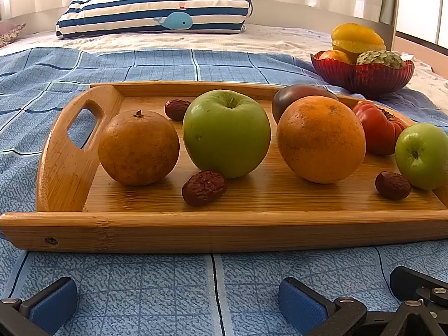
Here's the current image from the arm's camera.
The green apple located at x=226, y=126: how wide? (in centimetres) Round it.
About 6 centimetres.
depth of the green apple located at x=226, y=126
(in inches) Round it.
About 7 inches.
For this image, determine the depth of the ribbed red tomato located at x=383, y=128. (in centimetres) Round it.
About 24 centimetres.
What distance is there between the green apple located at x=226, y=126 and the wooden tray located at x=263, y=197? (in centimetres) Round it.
About 5 centimetres.
